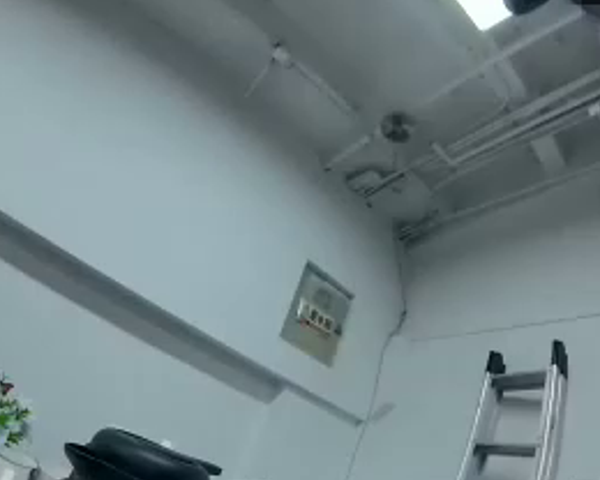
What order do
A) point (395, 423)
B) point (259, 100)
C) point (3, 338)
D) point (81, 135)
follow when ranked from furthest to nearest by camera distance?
point (259, 100) → point (395, 423) → point (81, 135) → point (3, 338)

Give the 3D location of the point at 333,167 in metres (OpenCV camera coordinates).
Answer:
(0.258, -0.558, 2.726)

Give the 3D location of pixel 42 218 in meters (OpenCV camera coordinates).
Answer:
(-1.202, -0.153, 1.404)

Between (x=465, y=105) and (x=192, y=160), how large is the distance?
1792 millimetres

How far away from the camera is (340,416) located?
7.044 feet

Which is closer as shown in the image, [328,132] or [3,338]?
[3,338]

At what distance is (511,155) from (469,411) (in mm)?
1802

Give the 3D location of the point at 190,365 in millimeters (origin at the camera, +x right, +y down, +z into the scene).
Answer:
(-583, 667, 1713)

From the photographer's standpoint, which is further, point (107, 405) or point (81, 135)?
point (81, 135)

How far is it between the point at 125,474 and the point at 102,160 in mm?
1876

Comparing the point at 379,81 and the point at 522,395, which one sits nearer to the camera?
the point at 522,395

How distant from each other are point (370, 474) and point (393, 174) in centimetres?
212.9

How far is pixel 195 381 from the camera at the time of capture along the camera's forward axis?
1697 mm

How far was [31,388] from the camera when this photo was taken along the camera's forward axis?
1.20 meters

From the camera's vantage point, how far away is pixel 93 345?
1.44 m

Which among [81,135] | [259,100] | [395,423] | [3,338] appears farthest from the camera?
[259,100]

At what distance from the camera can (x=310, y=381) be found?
6.710 ft

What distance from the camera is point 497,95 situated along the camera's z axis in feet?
7.13

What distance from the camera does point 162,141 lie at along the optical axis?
194.7cm

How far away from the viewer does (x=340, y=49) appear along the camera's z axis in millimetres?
2204

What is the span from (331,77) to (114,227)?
1.71 metres

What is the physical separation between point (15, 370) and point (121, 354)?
1.707ft

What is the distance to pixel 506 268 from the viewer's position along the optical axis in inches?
89.26
